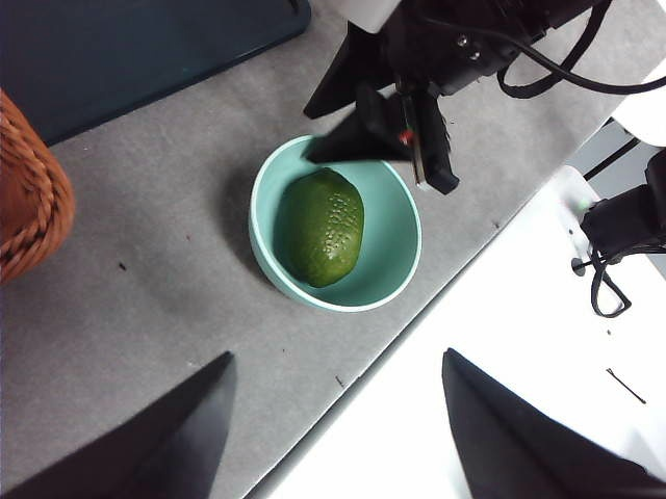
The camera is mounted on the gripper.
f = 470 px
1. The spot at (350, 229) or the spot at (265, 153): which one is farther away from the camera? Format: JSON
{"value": "spot at (265, 153)"}
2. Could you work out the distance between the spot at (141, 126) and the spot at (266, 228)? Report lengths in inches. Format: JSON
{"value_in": 4.2}
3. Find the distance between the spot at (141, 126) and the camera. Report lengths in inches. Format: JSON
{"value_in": 12.5}
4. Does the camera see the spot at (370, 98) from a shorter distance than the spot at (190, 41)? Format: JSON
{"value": true}
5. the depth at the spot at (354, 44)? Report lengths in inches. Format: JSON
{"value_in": 11.5}
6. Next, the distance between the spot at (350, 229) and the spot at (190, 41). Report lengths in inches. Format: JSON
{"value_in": 7.4}
